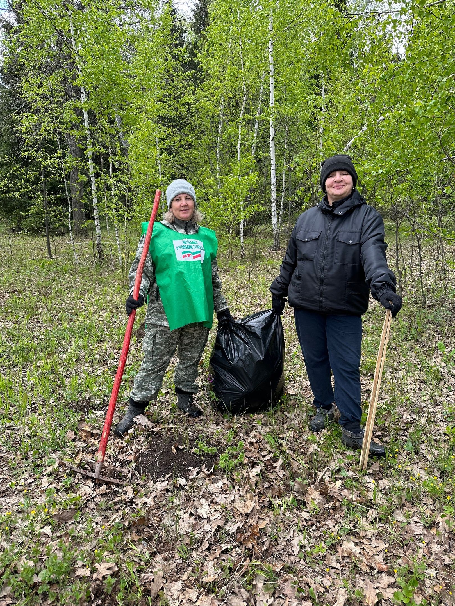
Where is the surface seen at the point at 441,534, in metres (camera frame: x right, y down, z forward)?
(1.28, 1.39, 2.13)

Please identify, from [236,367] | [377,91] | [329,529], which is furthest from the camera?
[377,91]

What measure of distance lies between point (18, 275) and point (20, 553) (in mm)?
8388

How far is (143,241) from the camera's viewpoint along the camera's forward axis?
112 inches

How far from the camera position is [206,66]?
11.1 meters

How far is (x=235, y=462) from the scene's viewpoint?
275 cm

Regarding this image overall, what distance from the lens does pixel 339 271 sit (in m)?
2.56

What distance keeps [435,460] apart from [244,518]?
1.52 meters

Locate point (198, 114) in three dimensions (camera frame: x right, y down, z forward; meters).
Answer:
(-1.01, -6.67, 12.51)

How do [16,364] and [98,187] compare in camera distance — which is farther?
[98,187]

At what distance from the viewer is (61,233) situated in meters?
17.0

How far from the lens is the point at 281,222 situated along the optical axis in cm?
1456

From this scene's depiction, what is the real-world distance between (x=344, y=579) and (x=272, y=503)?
63 cm

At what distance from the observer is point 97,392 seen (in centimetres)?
381

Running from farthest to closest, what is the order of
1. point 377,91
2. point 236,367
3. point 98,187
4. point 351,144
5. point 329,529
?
point 98,187 → point 351,144 → point 377,91 → point 236,367 → point 329,529

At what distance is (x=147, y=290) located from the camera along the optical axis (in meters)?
2.87

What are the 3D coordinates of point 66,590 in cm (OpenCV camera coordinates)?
(-85, 151, 187)

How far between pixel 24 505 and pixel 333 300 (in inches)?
99.9

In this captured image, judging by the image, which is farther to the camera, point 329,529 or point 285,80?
point 285,80

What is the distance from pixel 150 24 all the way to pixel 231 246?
739cm

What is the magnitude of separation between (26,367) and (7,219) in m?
14.4

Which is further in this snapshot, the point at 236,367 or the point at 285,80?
the point at 285,80

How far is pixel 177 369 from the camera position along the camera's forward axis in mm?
3299
